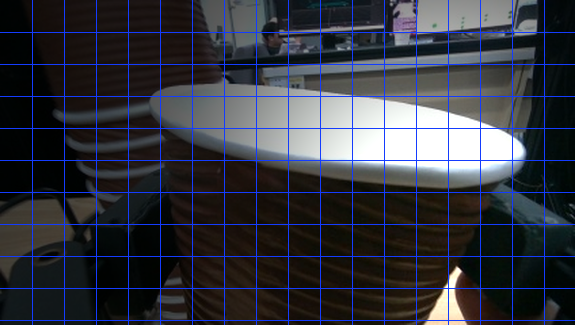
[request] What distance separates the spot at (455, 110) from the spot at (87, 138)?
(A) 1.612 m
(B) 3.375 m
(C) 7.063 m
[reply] A
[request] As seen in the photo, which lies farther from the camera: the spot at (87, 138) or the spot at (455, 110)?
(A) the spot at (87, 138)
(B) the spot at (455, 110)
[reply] B
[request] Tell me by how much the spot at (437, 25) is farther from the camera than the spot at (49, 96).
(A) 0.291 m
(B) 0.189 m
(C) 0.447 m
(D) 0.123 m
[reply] C
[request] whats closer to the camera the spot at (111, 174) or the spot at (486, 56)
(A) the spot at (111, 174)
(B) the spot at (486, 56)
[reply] A
